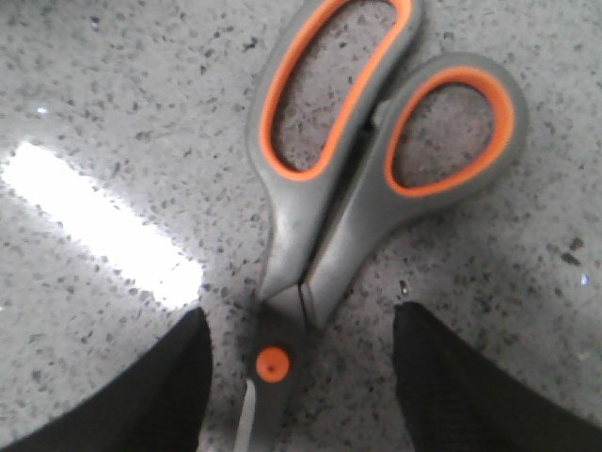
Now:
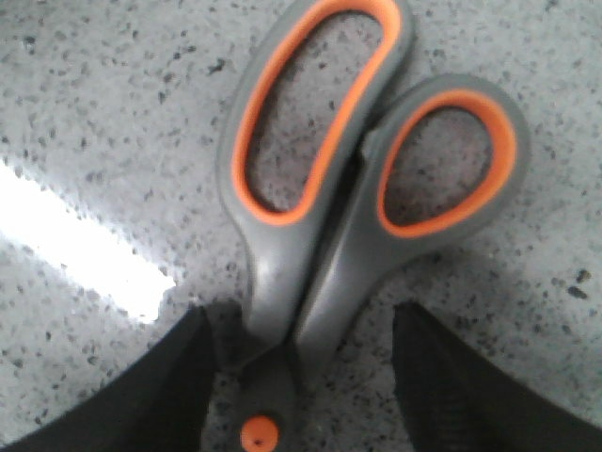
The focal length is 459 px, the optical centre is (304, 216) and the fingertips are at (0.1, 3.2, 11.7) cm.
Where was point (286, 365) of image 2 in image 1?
[299, 304]
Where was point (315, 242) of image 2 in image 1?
[329, 196]
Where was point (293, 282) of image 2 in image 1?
[308, 230]
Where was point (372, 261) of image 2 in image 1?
[380, 217]
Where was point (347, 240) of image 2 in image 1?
[358, 195]
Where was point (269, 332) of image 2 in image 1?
[285, 272]
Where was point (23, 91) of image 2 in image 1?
[88, 62]
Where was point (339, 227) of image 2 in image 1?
[351, 185]
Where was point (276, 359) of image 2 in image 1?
[290, 297]
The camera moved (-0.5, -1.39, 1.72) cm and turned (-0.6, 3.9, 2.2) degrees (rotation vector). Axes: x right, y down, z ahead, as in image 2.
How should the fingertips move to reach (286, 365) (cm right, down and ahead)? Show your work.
In image 1: (299, 304)
Lens distortion: small
Without the rotation = (299, 304) rotated by (0.6, -3.9, -2.2) degrees = (271, 300)
Disparity in y = 300 − 365 = -65 px
Pixels from centre = 300 − 216 = 84 px
Depth = (focal length × move down − pixels from centre × move ahead) / disparity = (459 × (-1.39) − 84 × 1.72) / (-65) = (-638.01 − 144.48) / (-65) = -782.49 / (-65) = 12.0 cm
Right of the camera = (x − centre x) × depth / focal length = (286 − 304) × 12.0 / 459 = -0.5 cm
Down from the camera = (y − centre y) × depth / focal length = (365 − 216) × 12.0 / 459 = 3.9 cm
Offset = (right, down, depth) − fingertips = (-0.5, 3.9, 12.0) − (0.1, 3.2, 11.7) = (-0.6, 0.7, 0.3) cm
If I closed now, would that point be between the fingertips? yes
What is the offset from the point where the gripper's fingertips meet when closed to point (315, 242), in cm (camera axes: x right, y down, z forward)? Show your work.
In image 1: (329, 196)
Lens distortion: small
Without the rotation = (329, 196) rotated by (0.6, -3.9, -2.2) degrees = (297, 191)
Disparity in y = 191 − 242 = -51 px
Pixels from centre = 191 − 216 = -25 px
Depth = (focal length × move down − pixels from centre × move ahead) / disparity = (459 × (-1.39) − (-25) × 1.72) / (-51) = (-638.01 − (-43)) / (-51) = -595.01 / (-51) = 11.7 cm
Right of the camera = (x − centre x) × depth / focal length = (315 − 304) × 11.7 / 459 = 0.3 cm
Down from the camera = (y − centre y) × depth / focal length = (242 − 216) × 11.7 / 459 = 0.7 cm
Offset = (right, down, depth) − fingertips = (0.3, 0.7, 11.7) − (0.1, 3.2, 11.7) = (0.2, -2.5, 0.0) cm
If I closed now, would that point be between the fingertips? no
